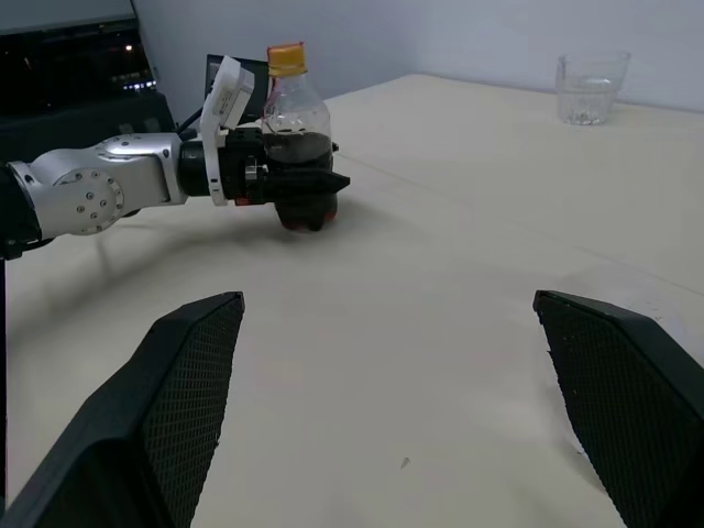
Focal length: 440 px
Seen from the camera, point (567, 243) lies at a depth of 33.8 cm.
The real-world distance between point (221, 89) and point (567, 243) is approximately 29.6 cm.
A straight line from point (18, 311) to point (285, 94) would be 28.6 cm long.
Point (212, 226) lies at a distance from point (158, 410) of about 38.8 cm.
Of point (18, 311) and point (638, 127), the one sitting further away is point (638, 127).
